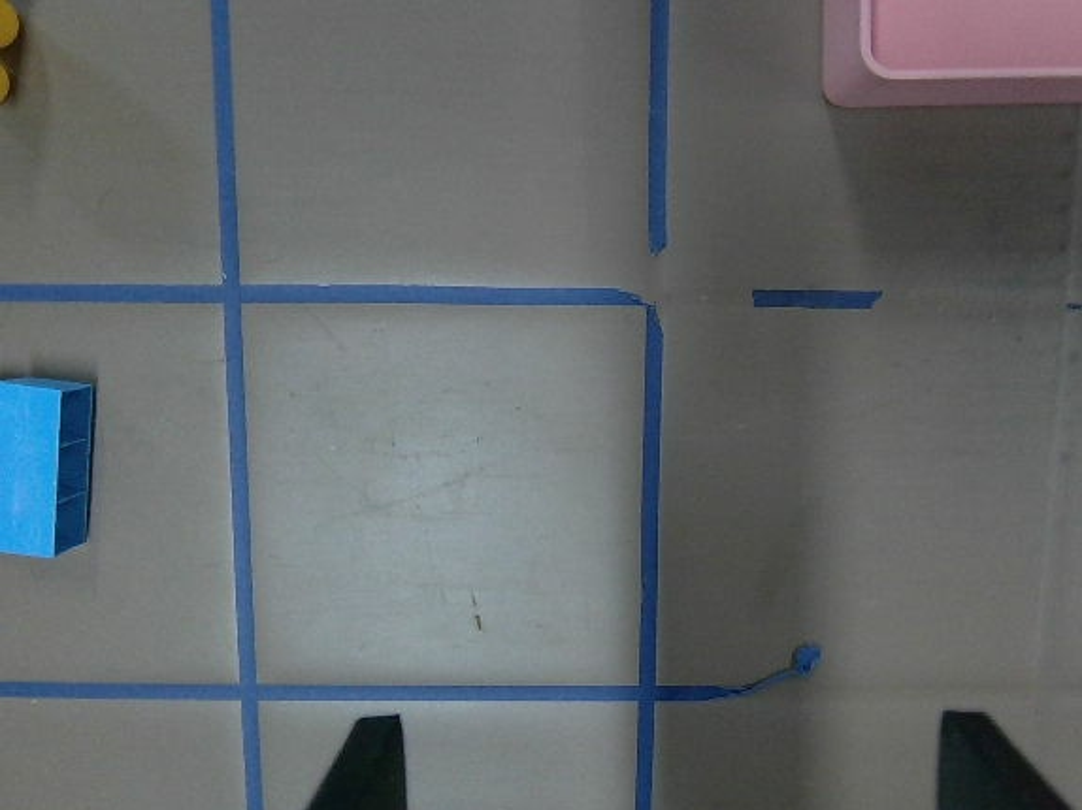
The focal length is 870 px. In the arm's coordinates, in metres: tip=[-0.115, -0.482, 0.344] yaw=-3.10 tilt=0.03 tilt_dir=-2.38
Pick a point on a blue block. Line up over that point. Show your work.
Blue block: at (44, 411)
Where the gripper would land: (619, 454)
Error right in the picture ≈ -0.312 m
Error up in the picture ≈ 0.036 m
Picture right, in the arm's axes = (cos(yaw), sin(yaw)) = (cos(-3.10), sin(-3.10)) = (-0.999, -0.042)
Picture up, in the arm's axes = (-sin(yaw), cos(yaw)) = (0.042, -0.999)
Move = error right × picture right + error up × picture up = -0.312 × (-0.999, -0.042) + 0.036 × (0.042, -0.999) = (0.313, -0.023) m
New position = tip + move = (-0.115, -0.482) + (0.313, -0.023) = (0.198, -0.505) m
Length of the move = √(0.313² + (-0.023)²) = 0.314 m
Lined up already (within 0.02 m)? 0.314 ≥ 0.02, so no
